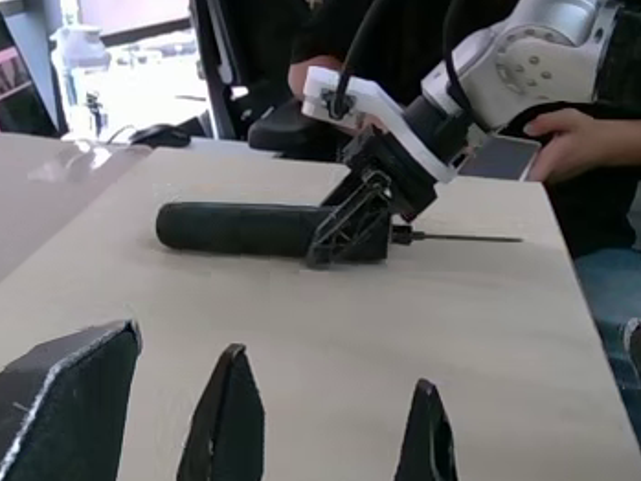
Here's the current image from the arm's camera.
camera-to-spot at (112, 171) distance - 69 cm
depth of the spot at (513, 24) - 44 cm
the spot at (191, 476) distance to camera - 18 cm
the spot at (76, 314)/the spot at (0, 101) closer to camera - the spot at (76, 314)
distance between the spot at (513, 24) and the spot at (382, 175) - 12 cm
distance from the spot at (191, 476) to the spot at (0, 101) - 103 cm
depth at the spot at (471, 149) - 50 cm
